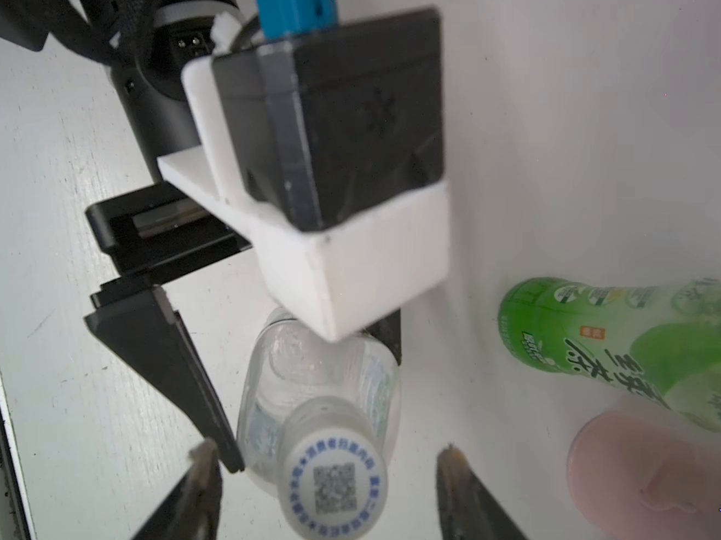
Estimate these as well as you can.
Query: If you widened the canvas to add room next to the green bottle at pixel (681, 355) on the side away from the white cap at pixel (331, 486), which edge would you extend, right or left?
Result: Right.
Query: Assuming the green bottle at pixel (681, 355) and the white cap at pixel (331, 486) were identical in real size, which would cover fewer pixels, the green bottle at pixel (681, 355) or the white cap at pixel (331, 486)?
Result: The green bottle.
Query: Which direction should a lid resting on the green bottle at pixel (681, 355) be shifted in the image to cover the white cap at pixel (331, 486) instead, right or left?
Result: Left.
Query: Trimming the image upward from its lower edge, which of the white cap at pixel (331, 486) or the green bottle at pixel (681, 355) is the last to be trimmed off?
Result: The green bottle.
